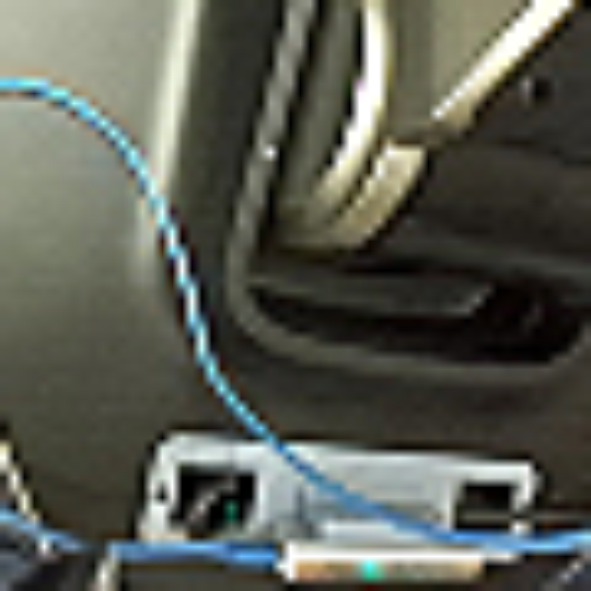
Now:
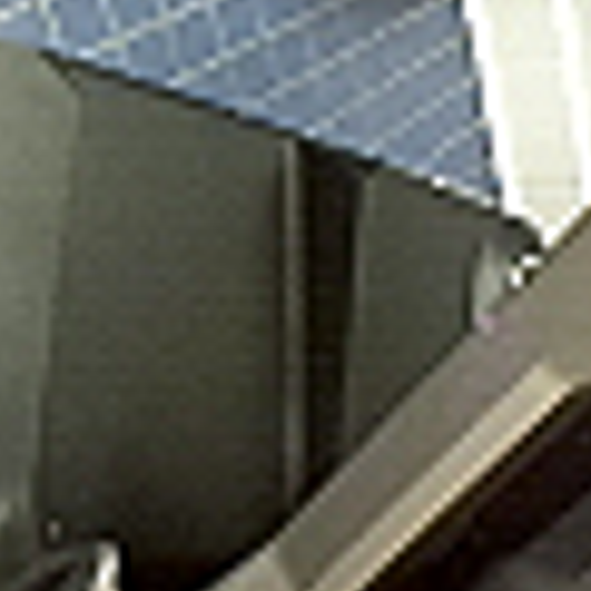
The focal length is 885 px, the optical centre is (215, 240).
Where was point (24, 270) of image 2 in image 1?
out of view
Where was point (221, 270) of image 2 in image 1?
out of view
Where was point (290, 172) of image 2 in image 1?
out of view
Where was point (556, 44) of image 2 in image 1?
out of view
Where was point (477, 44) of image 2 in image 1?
out of view
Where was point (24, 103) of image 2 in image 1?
out of view
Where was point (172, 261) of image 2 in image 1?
out of view
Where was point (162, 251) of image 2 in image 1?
out of view
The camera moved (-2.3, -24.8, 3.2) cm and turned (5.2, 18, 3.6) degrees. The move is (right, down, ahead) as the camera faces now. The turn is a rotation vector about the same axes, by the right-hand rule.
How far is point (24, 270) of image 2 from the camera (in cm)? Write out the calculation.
Match in image 1: out of view, so can't triangulate
Depth by eye ≈ 36.0 cm
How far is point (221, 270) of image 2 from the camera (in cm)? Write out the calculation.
Match in image 1: out of view, so can't triangulate
Depth by eye ≈ 48.5 cm
